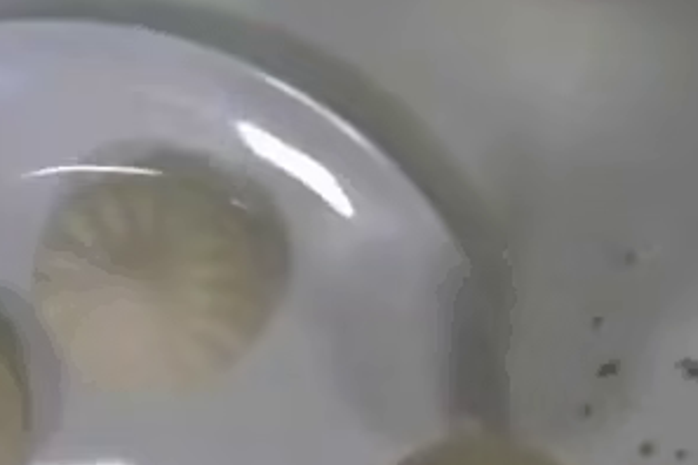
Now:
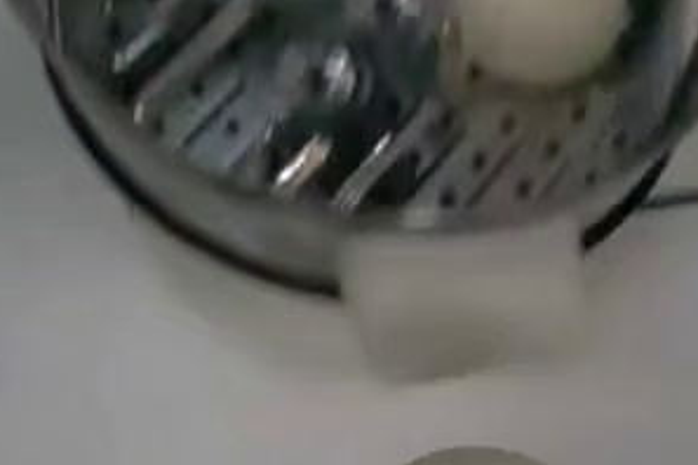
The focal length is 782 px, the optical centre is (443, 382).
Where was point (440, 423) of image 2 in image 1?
[541, 42]
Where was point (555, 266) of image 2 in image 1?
out of view
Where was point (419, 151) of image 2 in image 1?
out of view
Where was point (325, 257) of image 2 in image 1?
out of view
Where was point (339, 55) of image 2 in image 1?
out of view
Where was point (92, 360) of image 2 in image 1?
out of view
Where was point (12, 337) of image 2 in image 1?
out of view
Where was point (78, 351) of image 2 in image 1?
out of view
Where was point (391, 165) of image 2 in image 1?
out of view
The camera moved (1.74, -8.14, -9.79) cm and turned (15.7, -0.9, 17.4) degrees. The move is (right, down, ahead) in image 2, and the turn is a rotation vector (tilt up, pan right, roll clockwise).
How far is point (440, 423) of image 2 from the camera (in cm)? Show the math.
Match in image 1: (541, 42)
Lens distortion: small
Without the rotation = (541, 42) rotated by (-15.7, 0.9, -17.4) degrees = (478, 258)
Shift in y = 258 − 423 = -165 px
Pixels from centre = 258 − 382 = -124 px
Depth = (focal length × move down − pixels from centre × move ahead) / shift = (782 × (-8.14) − (-124) × (-9.79)) / (-165) = (-6365.48 − 1213.96) / (-165) = -7579.44 / (-165) = 45.9 cm
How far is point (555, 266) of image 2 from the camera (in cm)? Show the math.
Match in image 1: out of view, so can't triangulate
Depth ≈ 27.4 cm
